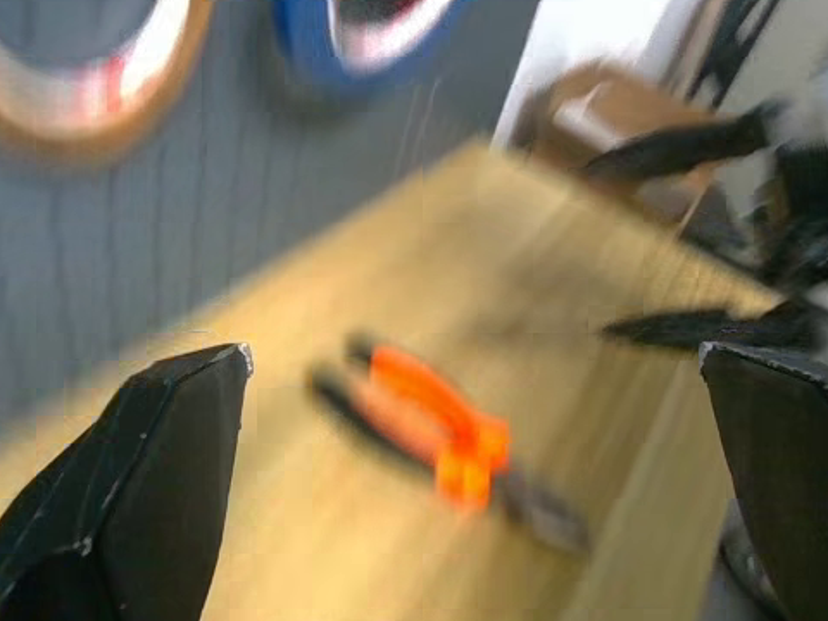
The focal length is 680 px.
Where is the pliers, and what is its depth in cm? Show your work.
Location: (406, 407)
Edges: (345, 365), (589, 541)
Apparent span = sqrt((589 - 345)^2 + (541 - 365)^2) = 301 px
Real span ≈ 14.4 cm
Depth = focal length * real span / apparent span = 680 * 14.4 / 301 = 32.5 cm
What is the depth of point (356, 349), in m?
0.36
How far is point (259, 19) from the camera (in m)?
0.28
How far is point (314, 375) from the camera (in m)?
0.34
